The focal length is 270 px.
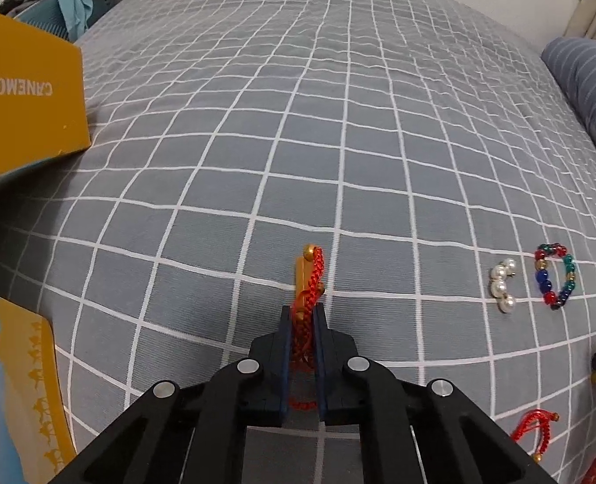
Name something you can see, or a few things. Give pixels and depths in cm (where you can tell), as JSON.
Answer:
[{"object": "yellow box", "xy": [14, 94]}, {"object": "bead bracelet", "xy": [555, 280]}, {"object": "pearls", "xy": [503, 284], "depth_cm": 13.6}, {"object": "grey checked bed cover", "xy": [259, 137], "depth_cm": 19.5}]

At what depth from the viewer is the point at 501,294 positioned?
0.442 ft

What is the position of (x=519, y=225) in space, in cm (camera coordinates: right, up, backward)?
(18.6, 1.6, -16.9)

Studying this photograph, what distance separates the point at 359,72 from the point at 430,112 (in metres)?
0.10

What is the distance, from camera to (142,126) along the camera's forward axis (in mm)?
208

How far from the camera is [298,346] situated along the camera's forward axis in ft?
0.37

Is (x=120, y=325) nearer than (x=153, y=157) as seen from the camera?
Yes

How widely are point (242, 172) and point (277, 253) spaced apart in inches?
2.61

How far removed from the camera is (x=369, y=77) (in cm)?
26.3

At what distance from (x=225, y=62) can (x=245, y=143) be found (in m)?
0.18

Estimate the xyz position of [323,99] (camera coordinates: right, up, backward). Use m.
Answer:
(0.024, 0.135, -0.230)

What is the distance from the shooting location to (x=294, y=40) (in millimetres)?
314

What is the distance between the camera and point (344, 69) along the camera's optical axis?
10.64 inches

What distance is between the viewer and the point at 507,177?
0.651 feet

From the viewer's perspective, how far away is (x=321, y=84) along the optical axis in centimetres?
24.5

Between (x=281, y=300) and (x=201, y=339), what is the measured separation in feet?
0.15

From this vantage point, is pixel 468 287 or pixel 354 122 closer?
pixel 468 287

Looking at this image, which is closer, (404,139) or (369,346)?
(369,346)
